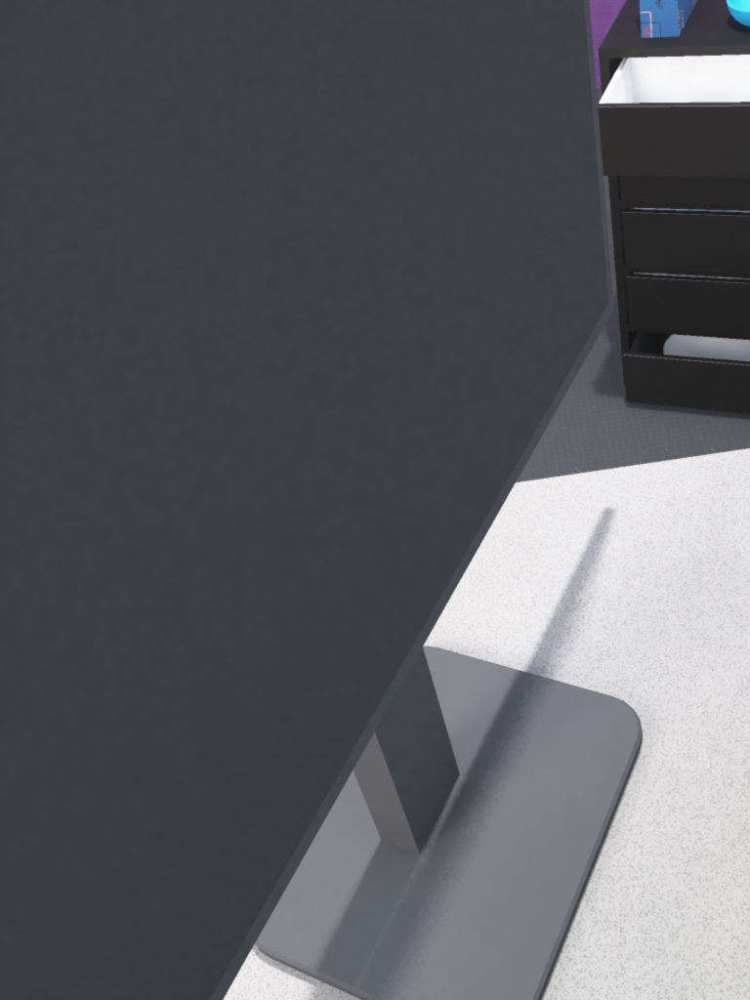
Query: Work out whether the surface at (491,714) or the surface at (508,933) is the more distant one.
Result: I think the surface at (491,714).
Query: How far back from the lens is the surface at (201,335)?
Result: About 365 mm.
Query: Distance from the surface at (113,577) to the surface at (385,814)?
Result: Roughly 325 mm in a straight line.
